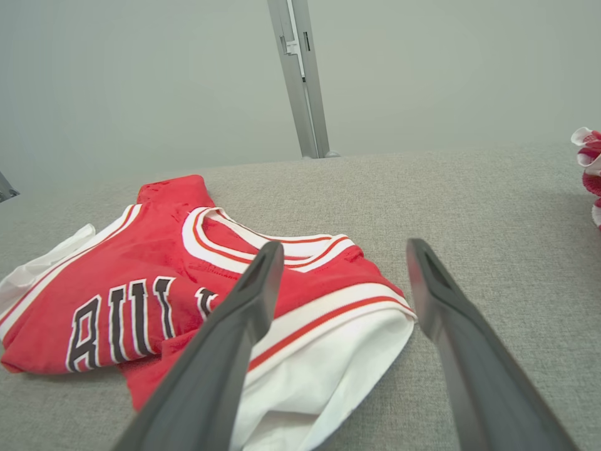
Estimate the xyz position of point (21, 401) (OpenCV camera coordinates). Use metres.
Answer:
(-0.186, 0.117, 0.213)

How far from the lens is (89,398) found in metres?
0.202

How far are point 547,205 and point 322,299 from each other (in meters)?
0.237

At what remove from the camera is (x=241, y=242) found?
0.267m

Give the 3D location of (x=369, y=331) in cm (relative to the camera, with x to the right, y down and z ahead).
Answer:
(3.4, 5.3, 15.2)

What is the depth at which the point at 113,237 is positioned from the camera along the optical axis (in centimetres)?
29.4

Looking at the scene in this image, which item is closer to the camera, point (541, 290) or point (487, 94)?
point (541, 290)

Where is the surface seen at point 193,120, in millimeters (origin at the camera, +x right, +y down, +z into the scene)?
(-263, -258, 784)

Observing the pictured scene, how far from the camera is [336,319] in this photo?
15.2cm

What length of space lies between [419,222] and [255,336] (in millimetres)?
218

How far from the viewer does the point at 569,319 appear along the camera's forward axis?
0.554 ft

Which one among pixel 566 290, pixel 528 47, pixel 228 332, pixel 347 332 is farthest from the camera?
pixel 528 47

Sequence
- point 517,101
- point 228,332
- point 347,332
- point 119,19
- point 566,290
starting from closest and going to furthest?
point 228,332
point 347,332
point 566,290
point 517,101
point 119,19

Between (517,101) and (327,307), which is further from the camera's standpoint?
(517,101)

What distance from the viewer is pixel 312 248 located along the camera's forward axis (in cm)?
25.2

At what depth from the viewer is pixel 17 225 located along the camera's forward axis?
1.435ft

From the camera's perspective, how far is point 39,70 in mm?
793

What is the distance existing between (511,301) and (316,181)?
0.788ft

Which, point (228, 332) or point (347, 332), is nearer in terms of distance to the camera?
point (228, 332)

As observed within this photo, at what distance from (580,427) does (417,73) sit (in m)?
0.654

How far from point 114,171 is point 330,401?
98.3cm

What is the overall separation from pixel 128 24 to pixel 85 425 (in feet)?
2.574

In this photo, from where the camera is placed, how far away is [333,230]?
10.96 inches
